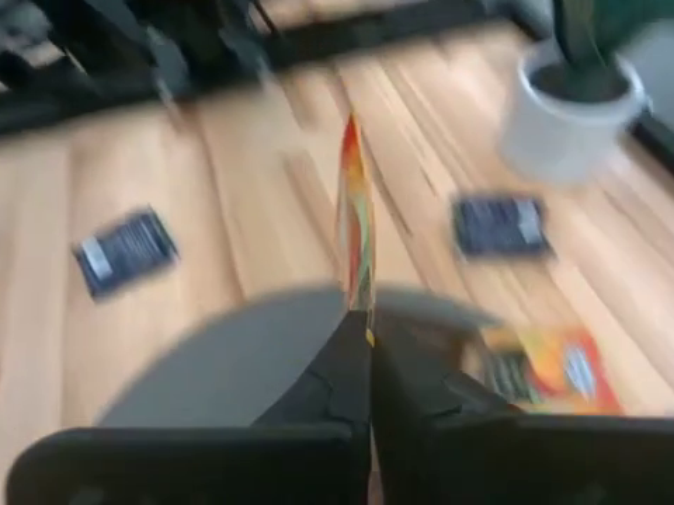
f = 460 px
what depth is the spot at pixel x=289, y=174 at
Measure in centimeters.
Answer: Approximately 42.6 centimeters.
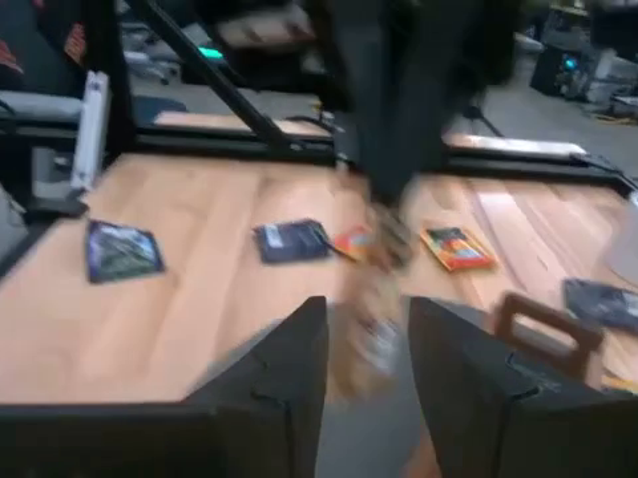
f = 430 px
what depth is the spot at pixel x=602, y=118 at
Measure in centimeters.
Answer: Approximately 393.8 centimeters.
